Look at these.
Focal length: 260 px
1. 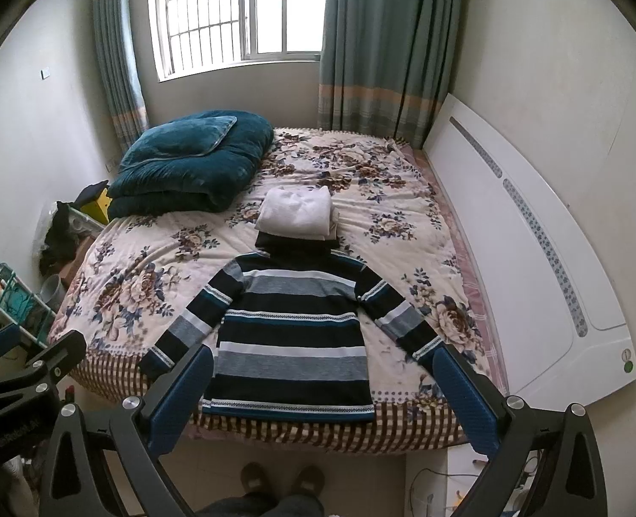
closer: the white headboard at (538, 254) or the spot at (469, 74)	white headboard at (538, 254)
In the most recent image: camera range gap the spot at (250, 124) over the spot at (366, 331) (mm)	534
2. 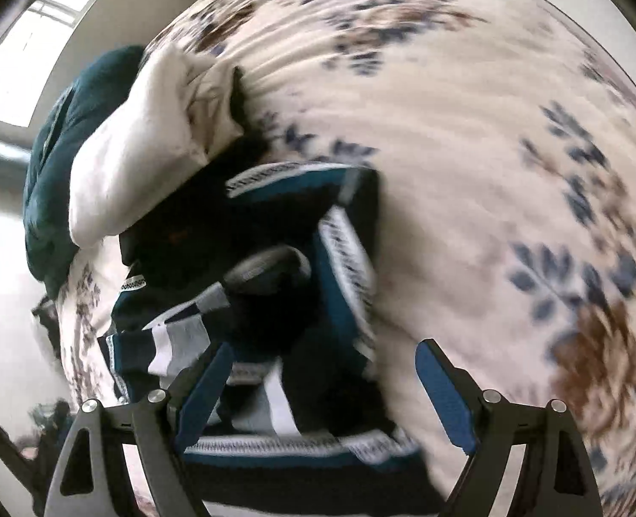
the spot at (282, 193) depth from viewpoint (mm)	225
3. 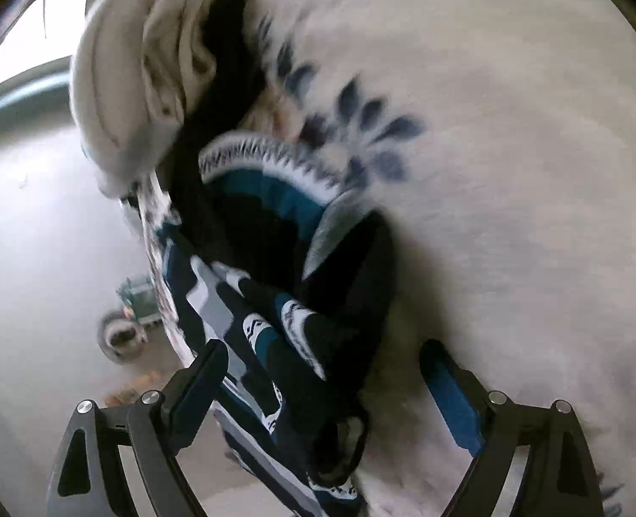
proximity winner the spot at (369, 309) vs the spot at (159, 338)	spot at (369, 309)
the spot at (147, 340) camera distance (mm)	1775
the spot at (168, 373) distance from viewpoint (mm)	1716
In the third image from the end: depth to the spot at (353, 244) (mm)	998
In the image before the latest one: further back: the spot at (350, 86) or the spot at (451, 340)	spot at (350, 86)
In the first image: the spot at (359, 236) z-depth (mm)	1024
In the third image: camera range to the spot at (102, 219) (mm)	1503
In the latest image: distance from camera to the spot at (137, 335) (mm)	1674
